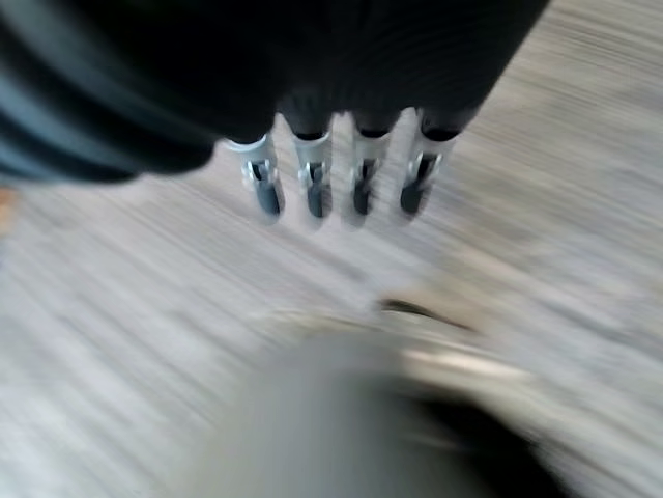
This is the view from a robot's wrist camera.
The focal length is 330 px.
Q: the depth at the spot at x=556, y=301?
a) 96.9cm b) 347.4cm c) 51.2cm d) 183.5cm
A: c
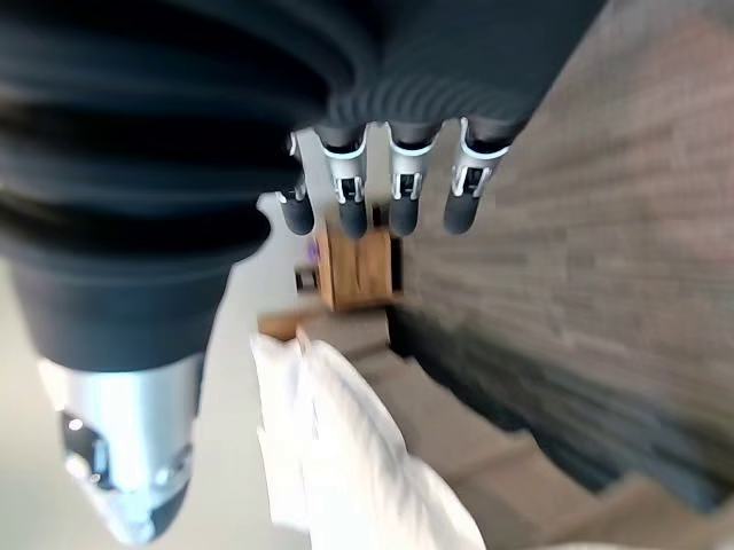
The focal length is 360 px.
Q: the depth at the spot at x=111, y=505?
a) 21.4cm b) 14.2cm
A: b
